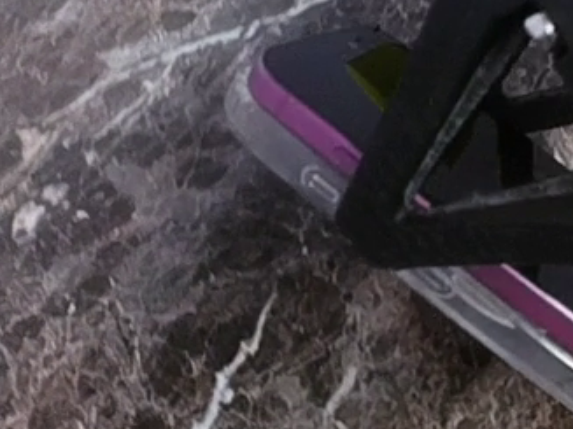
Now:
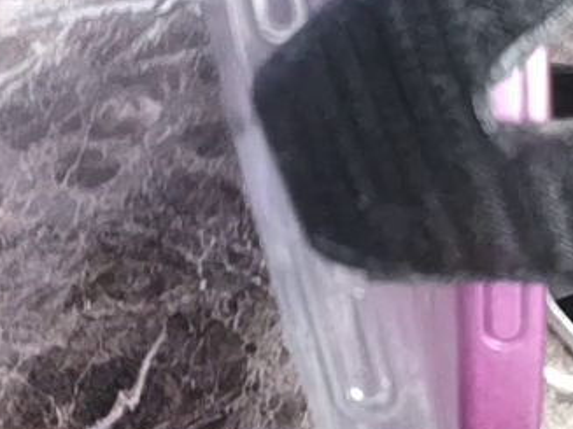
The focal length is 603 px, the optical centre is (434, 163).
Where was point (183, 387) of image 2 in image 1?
[293, 333]
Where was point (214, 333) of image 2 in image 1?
[316, 287]
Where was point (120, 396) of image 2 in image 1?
[242, 345]
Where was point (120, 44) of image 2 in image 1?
[216, 70]
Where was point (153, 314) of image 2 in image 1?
[265, 278]
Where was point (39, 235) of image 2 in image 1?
[168, 229]
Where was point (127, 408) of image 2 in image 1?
[248, 354]
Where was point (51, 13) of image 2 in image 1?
[155, 55]
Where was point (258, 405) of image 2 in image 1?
[356, 342]
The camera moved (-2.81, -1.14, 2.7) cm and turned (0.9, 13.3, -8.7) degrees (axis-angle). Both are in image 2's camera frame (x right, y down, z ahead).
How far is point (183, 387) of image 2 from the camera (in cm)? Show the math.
Same point in image 1: (293, 333)
Lens distortion: too large to triangulate
Estimated depth ≈ 13.7 cm
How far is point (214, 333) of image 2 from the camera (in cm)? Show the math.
Same point in image 1: (316, 287)
Lens distortion: too large to triangulate
Estimated depth ≈ 14.8 cm
